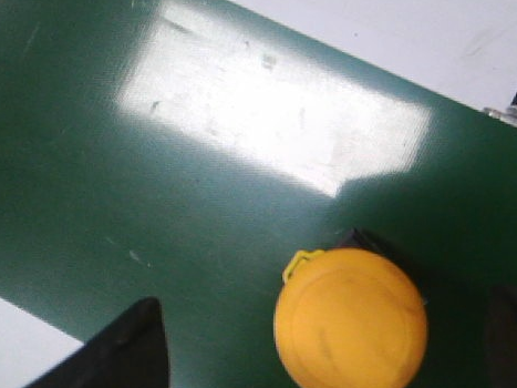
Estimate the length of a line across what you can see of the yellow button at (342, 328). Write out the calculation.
Real size ≈ 3.7 cm
Edges: (275, 328), (426, 328)
Size in the image = 426 - 275 = 151 px
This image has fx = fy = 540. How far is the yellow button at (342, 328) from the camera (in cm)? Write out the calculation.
Distance from the camera = focal length * real size / size in the image = 540 * 3.7 / 151 = 13.2 cm
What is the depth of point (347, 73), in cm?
21.1
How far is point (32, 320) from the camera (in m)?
0.297
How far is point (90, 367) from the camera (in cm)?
8.5
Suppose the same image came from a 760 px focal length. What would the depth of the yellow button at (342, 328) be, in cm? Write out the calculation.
Distance from the camera = focal length * real size / size in the image = 760 * 3.7 / 151 = 18.6 cm
